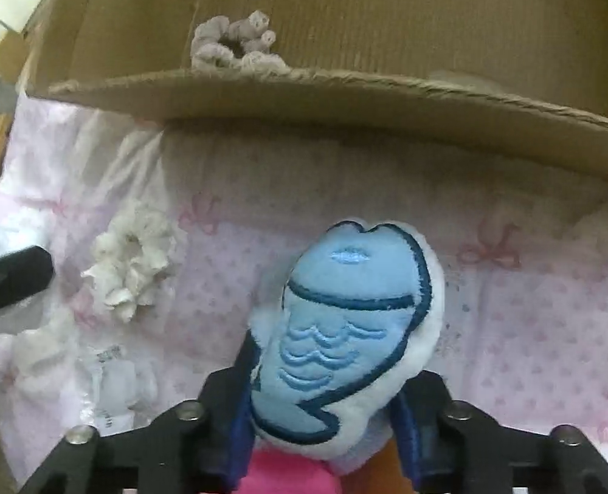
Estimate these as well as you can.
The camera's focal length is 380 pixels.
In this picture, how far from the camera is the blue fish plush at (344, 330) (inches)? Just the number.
3.3
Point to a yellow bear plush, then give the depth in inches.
no yellow bear plush in this image
